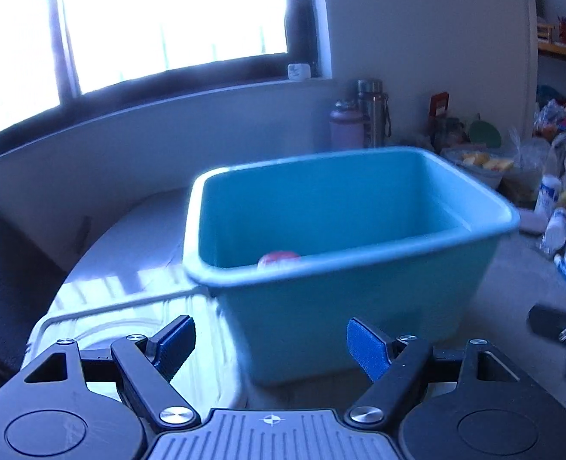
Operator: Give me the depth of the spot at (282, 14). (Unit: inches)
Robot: 30.3 in
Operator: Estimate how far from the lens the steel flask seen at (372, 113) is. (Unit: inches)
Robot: 29.5 in
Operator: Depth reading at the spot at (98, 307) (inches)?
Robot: 16.5 in
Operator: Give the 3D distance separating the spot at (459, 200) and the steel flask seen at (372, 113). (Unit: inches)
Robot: 19.1 in
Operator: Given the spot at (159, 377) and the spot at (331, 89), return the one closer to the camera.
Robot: the spot at (159, 377)
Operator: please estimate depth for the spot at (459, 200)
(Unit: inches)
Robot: 13.4 in
